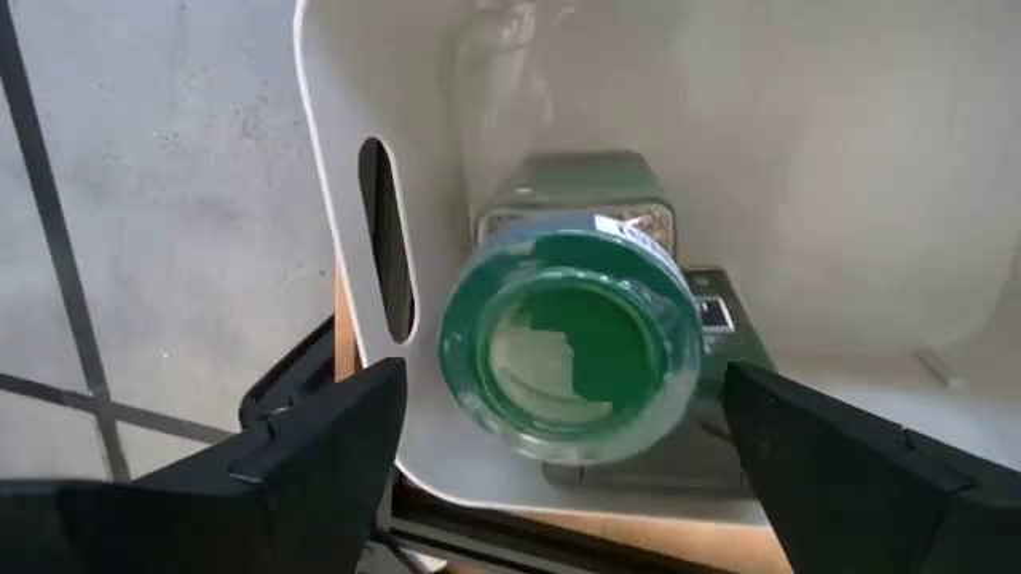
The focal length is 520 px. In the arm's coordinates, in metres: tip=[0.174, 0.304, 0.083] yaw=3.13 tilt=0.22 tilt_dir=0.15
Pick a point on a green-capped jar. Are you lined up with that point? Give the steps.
Green-capped jar: at (570, 351)
Where the gripper would land: (562, 382)
Error right in the picture ≈ 0.003 m
Error up in the picture ≈ 0.017 m
Picture right, in the arm's axes = (cos(yaw), sin(yaw)) = (cos(3.13), sin(3.13)) = (-1.000, 0.012)
Picture up, in the arm's axes = (-sin(yaw), cos(yaw)) = (-0.012, -1.000)
Move = error right · picture right + error up · picture up = 0.003 · (-1.000, 0.012) + 0.017 · (-0.012, -1.000) = (-0.003, -0.017) m
Goal = tip + move = (0.174, 0.304) + (-0.003, -0.017) = (0.171, 0.287) m
Length of the move = √((-0.003)² + (-0.017)²) = 0.017 m
Lined up (within 0.02 m)? 0.017 < 0.02, so yes
